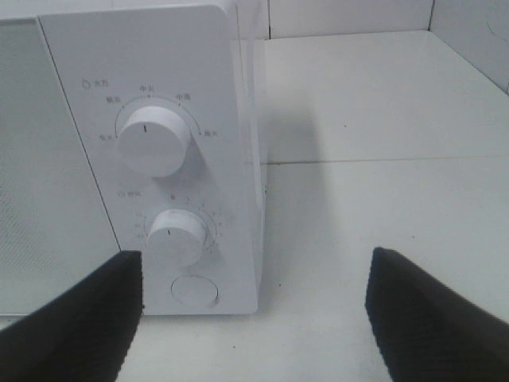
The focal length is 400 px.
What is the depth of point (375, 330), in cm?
11.5
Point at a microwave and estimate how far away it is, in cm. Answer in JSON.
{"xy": [231, 96], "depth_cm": 21.3}
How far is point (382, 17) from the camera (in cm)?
96.5
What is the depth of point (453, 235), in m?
0.401
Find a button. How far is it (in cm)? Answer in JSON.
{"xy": [195, 292], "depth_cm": 30.2}
